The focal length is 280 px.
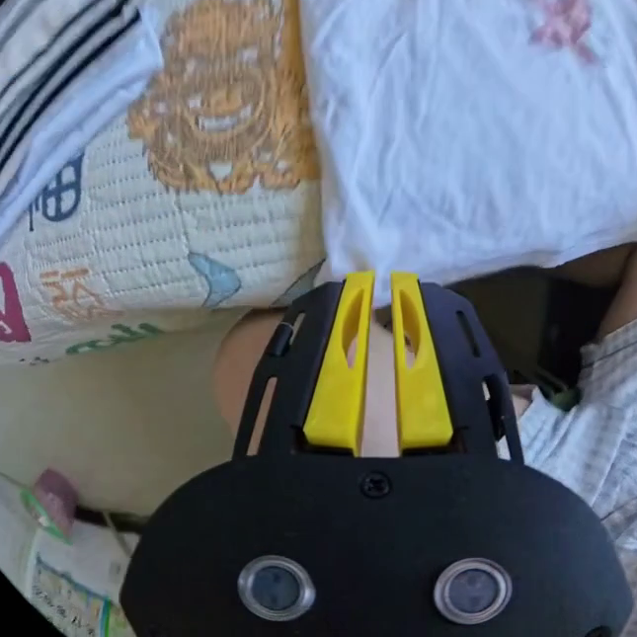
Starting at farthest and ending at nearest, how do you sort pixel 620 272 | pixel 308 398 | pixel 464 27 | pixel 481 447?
pixel 620 272 > pixel 464 27 > pixel 308 398 > pixel 481 447

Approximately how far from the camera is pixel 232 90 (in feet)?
0.490

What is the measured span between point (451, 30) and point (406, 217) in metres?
0.181

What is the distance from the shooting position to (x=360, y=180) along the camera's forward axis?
0.178 meters

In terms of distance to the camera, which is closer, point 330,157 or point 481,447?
point 481,447

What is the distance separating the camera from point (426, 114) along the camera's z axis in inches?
6.45

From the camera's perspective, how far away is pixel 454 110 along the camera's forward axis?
16.3 centimetres

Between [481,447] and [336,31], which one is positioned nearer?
[481,447]

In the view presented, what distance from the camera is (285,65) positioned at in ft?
0.483

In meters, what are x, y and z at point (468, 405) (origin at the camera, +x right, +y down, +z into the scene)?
(0.038, 0.024, 0.065)

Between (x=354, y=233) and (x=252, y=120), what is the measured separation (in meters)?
0.108

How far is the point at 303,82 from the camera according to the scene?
0.503 feet

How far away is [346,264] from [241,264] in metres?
0.074

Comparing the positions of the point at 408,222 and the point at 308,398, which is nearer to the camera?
the point at 308,398

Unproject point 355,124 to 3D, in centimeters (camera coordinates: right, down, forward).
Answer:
(2.0, -13.4, 16.2)

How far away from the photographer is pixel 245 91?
0.151 meters

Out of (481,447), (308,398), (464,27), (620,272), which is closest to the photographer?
(481,447)

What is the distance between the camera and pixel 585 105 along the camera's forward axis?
0.155 metres

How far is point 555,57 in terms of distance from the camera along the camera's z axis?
5.26 inches

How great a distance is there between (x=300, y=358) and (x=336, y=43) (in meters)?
0.213

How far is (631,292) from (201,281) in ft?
2.325

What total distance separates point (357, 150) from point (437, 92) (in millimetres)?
91

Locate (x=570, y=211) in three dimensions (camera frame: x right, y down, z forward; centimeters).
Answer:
(29.2, -11.6, 21.7)
